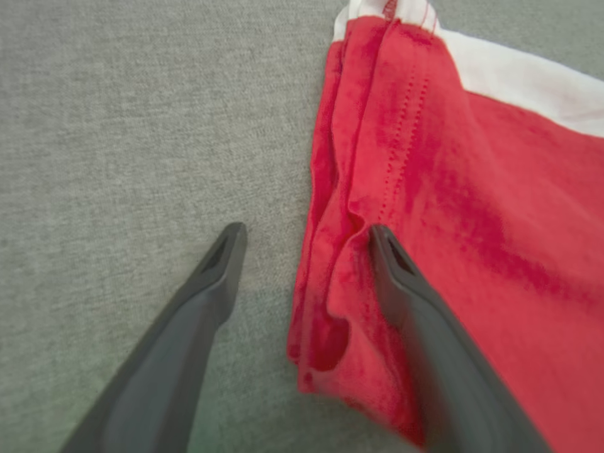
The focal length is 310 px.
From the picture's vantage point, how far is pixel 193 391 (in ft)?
0.221

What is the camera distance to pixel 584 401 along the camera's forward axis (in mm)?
95

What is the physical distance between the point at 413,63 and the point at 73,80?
0.115m

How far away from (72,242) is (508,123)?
6.22 inches

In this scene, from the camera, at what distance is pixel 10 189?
0.266ft

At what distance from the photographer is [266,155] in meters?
0.102

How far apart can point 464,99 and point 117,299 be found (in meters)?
0.127

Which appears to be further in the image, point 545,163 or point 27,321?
point 545,163

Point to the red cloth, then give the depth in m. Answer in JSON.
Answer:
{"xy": [494, 219], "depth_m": 0.100}

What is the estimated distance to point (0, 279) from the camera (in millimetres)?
75

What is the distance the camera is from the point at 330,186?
0.337ft

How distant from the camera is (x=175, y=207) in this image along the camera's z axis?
90 millimetres

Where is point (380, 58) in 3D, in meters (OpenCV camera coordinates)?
(0.028, -0.061, 0.108)

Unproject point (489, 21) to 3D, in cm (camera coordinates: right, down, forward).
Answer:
(10.1, -11.1, 15.9)

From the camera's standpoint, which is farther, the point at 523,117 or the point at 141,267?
the point at 523,117

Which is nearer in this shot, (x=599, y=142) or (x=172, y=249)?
(x=172, y=249)

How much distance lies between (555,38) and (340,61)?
0.154 metres

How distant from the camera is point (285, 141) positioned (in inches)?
4.15
